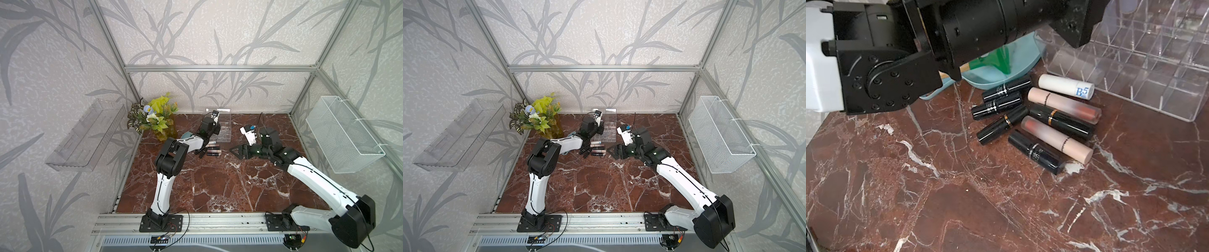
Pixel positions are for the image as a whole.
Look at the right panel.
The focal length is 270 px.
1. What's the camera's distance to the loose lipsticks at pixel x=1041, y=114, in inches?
14.1 in.
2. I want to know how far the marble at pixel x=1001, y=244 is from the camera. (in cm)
32.7 cm.
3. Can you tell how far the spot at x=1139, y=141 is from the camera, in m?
0.323 m.
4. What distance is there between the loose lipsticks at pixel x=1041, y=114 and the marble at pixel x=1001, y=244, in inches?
6.2 in.
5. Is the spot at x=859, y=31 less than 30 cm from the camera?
Yep.
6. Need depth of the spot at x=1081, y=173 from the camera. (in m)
0.331 m.
